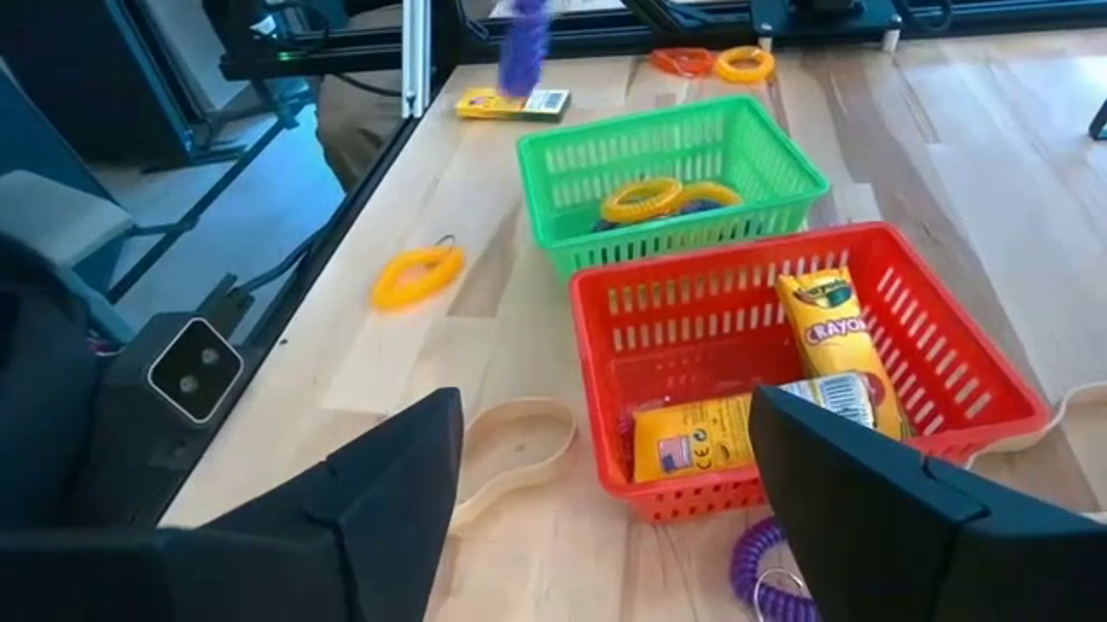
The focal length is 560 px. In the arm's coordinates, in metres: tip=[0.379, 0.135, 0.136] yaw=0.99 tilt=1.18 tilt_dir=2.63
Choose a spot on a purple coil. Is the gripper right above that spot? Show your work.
Purple coil: pixel (767, 536)
Where the gripper would land: below the image
Gap right in the image ≈ 0.047 m
Gap up in the image ≈ 0.033 m
Image right, in the arm's axes = (cos(yaw), sin(yaw)) = (cos(0.99), sin(0.99)) = (0.549, 0.836)
Image up, in the arm's axes = (-sin(yaw), cos(yaw)) = (-0.836, 0.549)
Move = gap right × image right + gap up × image up = 0.047 × (0.549, 0.836) + 0.033 × (-0.836, 0.549) = (-0.002, 0.057) m
Goal = tip + move = (0.379, 0.135) + (-0.002, 0.057) = (0.377, 0.192) m
Length of the move = √((-0.002)² + 0.057²) = 0.057 m
Lined up (within 0.02 m)? 0.057 ≥ 0.02, so no
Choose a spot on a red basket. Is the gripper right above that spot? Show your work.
Red basket: pixel (678, 317)
Where the gripper would land: below the image
Gap right in the image ≈ 0.027 m
Gap up in the image ≈ 0.136 m
Image right, in the arm's axes = (cos(yaw), sin(yaw)) = (cos(0.99), sin(0.99)) = (0.549, 0.836)
Image up, in the arm's axes = (-sin(yaw), cos(yaw)) = (-0.836, 0.549)
Move = gap right × image right + gap up × image up = 0.027 × (0.549, 0.836) + 0.136 × (-0.836, 0.549) = (-0.099, 0.097) m
Goal = tip + move = (0.379, 0.135) + (-0.099, 0.097) = (0.280, 0.232) m
Length of the move = √((-0.099)² + 0.097²) = 0.139 m
Lined up (within 0.02 m)? 0.139 ≥ 0.02, so no
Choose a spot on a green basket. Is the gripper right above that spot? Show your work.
Green basket: pixel (704, 140)
Where the gripper would land: below the image
Gap right in the image ≈ 0.065 m
Gap up in the image ≈ 0.278 m
Image right, in the arm's axes = (cos(yaw), sin(yaw)) = (cos(0.99), sin(0.99)) = (0.549, 0.836)
Image up, in the arm's axes = (-sin(yaw), cos(yaw)) = (-0.836, 0.549)
Move = gap right × image right + gap up × image up = 0.065 × (0.549, 0.836) + 0.278 × (-0.836, 0.549) = (-0.197, 0.207) m
Goal = tip + move = (0.379, 0.135) + (-0.197, 0.207) = (0.182, 0.342) m
Length of the move = √((-0.197)² + 0.207²) = 0.286 m
Lined up (within 0.02 m)? 0.286 ≥ 0.02, so no
